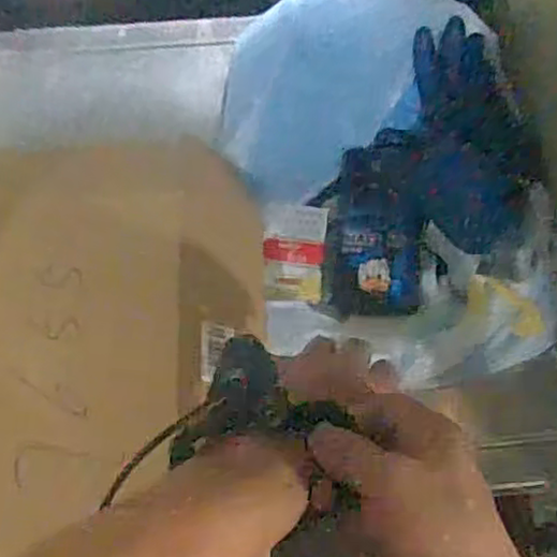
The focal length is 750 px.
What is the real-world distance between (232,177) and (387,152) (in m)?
0.150

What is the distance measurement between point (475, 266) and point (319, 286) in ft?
0.475

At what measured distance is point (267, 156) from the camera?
698mm

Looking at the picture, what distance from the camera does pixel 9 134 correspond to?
2.854 ft

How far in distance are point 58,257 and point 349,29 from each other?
331 mm

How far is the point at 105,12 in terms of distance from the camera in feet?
3.072

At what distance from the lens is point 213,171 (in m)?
0.691

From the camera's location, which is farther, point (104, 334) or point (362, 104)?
point (362, 104)

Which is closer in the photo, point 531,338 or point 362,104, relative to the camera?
point 531,338

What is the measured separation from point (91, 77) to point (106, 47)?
1.39 inches

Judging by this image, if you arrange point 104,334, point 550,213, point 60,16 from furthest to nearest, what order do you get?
1. point 60,16
2. point 550,213
3. point 104,334

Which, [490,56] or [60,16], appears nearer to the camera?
[490,56]

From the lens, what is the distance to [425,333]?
66.2 cm

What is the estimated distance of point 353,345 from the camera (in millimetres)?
512

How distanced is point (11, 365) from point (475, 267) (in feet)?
1.322

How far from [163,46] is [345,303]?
1.208 feet

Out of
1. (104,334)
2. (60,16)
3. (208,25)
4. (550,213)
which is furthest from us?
(60,16)

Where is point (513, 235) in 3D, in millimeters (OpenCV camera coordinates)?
(216, -39, 685)

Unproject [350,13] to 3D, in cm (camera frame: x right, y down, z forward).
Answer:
(6.7, -23.9, 71.4)

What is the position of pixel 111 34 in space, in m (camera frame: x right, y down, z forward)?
(-0.174, -0.255, 0.851)

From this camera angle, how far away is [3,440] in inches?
22.24

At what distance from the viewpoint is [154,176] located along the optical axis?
681mm

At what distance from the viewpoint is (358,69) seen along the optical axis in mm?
720
